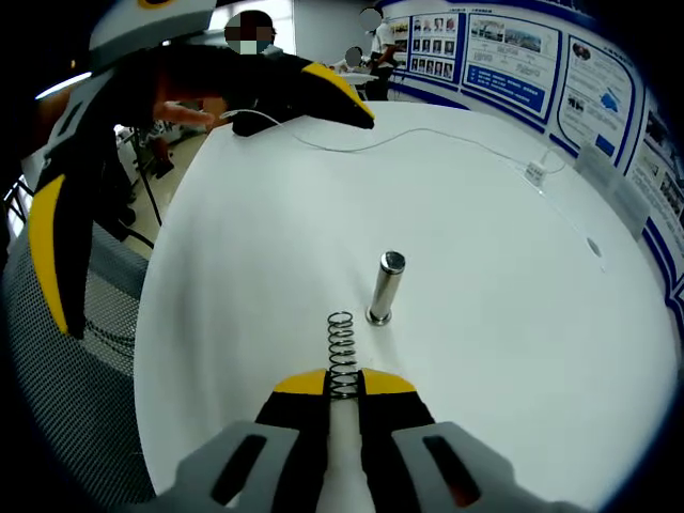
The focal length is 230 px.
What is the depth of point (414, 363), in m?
0.12
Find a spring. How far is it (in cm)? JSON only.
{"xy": [340, 321], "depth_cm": 14.2}
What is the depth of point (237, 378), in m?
0.12
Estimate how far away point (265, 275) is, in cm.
16.5
